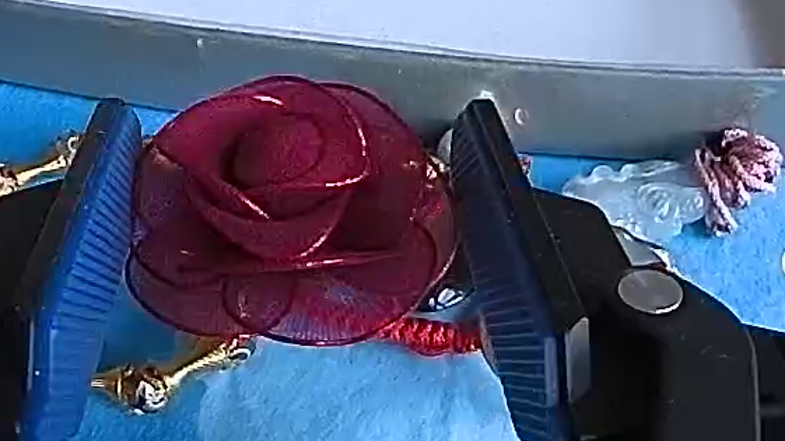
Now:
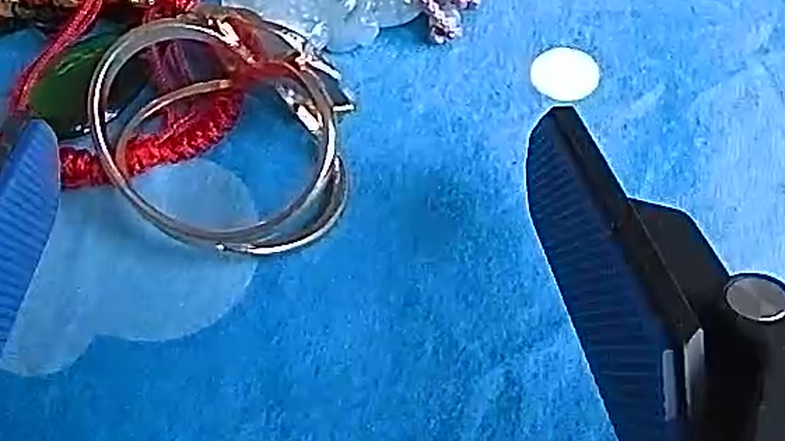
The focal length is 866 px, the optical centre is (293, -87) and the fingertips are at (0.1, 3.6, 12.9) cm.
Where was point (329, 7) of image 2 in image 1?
[646, 210]
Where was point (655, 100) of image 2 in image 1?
out of view
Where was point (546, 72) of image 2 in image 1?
out of view
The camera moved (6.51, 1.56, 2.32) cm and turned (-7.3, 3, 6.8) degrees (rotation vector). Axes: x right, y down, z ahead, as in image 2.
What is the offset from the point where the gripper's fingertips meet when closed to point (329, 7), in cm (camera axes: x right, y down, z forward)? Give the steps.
Same point in image 1: (646, 210)
Lens distortion: too large to triangulate
Estimated depth ≈ 15.2 cm
Right of the camera = (x − centre x) × depth ÷ focal length = (329 − 293) × 15.2 ÷ 866 = 0.6 cm
Down from the camera = (y − centre y) × depth ÷ focal length = (7 − (-87)) × 15.2 ÷ 866 = 1.6 cm
Offset = (right, down, depth) − fingertips = (0.6, 1.6, 15.2) − (0.1, 3.6, 12.9) = (0.5, -2.0, 2.3) cm
Is that point where the fingertips would close? no
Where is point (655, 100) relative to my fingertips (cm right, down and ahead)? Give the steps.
Same point in image 1: out of view, so can't triangulate
Estimated depth ≈ 14.1 cm
Right of the camera ≈ 6.4 cm
Down from the camera ≈ 3.3 cm
Offset = (right, down, depth) − fingertips = (6.4, 3.3, 14.1) − (0.1, 3.6, 12.9) = (6.3, -0.3, 1.2) cm
Is that point where the fingertips would close? no
